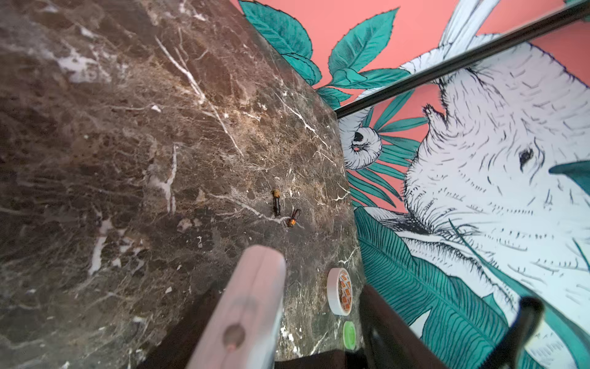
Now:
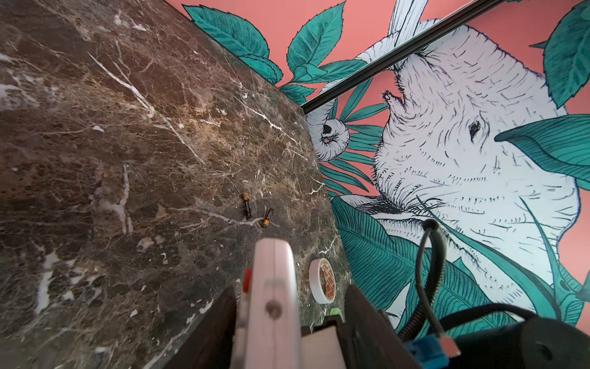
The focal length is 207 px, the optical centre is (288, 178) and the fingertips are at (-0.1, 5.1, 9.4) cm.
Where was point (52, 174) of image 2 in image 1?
[114, 146]
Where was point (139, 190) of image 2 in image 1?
[184, 172]
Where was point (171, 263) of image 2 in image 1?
[205, 248]
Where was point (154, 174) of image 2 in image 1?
[199, 158]
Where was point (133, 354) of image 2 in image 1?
[164, 329]
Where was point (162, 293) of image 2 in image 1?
[194, 275]
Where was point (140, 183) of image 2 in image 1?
[186, 166]
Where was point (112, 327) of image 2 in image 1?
[149, 300]
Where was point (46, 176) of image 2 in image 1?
[110, 147]
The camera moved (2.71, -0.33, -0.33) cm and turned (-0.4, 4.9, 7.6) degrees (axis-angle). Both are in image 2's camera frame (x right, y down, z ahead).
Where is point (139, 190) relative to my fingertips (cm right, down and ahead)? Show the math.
Same point in image 1: (184, 172)
Lens distortion: small
Corrected for the turn = (184, 172) rotated by (0.4, -4.9, -7.6) degrees = (161, 186)
Parallax in x = 161 - 139 = 22 px
Pixels from centre = 161 - 288 = -127 px
Depth = (focal length * move right - pixels from centre * move ahead) / parallax = (207 * 2.71 - (-127) * (-0.33)) / 22 = (560.97 - 41.91) / 22 = 519.06 / 22 = 23.6 cm
Right of the camera = (x - centre x) * depth / focal length = (139 - 288) * 23.6 / 207 = -17.0 cm
Down from the camera = (y - centre y) * depth / focal length = (190 - 178) * 23.6 / 207 = 1.4 cm
Offset = (right, down, depth) - fingertips = (-17.0, 1.4, 23.6) - (-0.1, 5.1, 9.4) = (-16.9, -3.7, 14.2) cm
If I closed now, would that point be between the fingertips? no
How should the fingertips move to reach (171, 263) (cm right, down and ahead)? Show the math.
Same point in image 1: (205, 248)
Lens distortion: small
Corrected for the turn = (205, 248) rotated by (0.4, -4.9, -7.6) degrees = (194, 261)
Parallax in x = 194 - 171 = 23 px
Pixels from centre = 194 - 288 = -94 px
Depth = (focal length * move right - pixels from centre * move ahead) / parallax = (207 * 2.71 - (-94) * (-0.33)) / 23 = (560.97 - 31.02) / 23 = 529.95 / 23 = 23.0 cm
Right of the camera: about -13.0 cm
Down from the camera: about 8.9 cm
Offset = (right, down, depth) - fingertips = (-13.0, 8.9, 23.0) - (-0.1, 5.1, 9.4) = (-12.9, 3.8, 13.6) cm
If I closed now, would that point be between the fingertips? no
